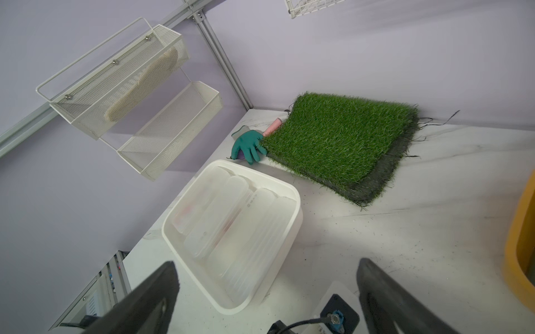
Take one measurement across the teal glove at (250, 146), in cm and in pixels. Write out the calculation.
Real span ~ 11.3 cm
Edge pixels: (246, 160), (255, 130)
Span in the image = sqrt((255 - 246)**2 + (160 - 130)**2) = 31 px
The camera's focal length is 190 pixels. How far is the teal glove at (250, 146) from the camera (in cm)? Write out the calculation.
Distance from the camera = focal length * real span / span in the image = 190 * 11.3 / 31 = 69.3 cm
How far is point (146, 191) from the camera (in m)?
0.68
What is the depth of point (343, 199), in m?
0.41
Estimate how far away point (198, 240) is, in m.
0.46
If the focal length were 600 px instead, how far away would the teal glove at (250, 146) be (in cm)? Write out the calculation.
Distance from the camera = focal length * real span / span in the image = 600 * 11.3 / 31 = 218.7 cm
